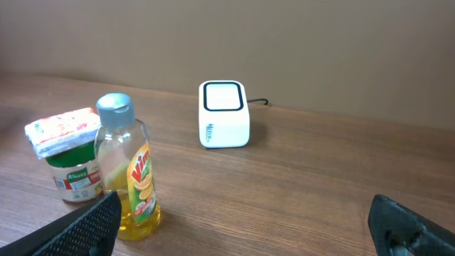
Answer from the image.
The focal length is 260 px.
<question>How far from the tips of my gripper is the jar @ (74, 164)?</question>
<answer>0.294 meters</answer>
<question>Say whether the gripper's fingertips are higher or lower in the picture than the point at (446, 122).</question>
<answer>lower</answer>
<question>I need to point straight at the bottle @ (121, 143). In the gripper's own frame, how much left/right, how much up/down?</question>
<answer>left by 0.118 meters, down by 0.057 meters</answer>
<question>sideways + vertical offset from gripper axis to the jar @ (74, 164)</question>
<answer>left by 0.205 meters, down by 0.113 meters</answer>
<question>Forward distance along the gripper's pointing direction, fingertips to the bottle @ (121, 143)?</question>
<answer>0.137 meters</answer>
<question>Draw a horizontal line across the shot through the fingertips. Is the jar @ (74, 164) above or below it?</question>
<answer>above</answer>
